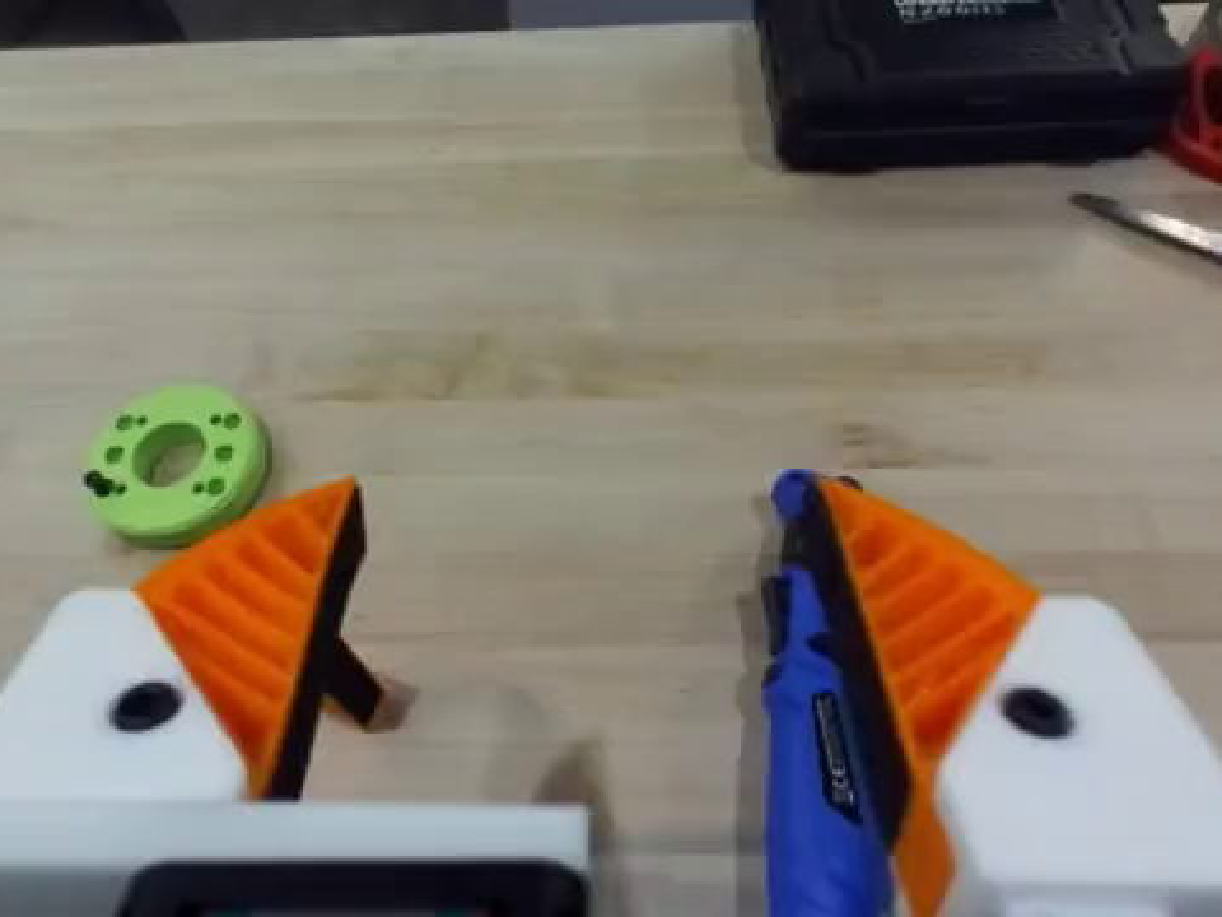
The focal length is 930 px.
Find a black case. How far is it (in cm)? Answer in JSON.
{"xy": [910, 80], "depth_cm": 52.9}
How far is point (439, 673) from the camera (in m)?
0.432
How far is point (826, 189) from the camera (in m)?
0.571
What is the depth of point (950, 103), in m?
0.536
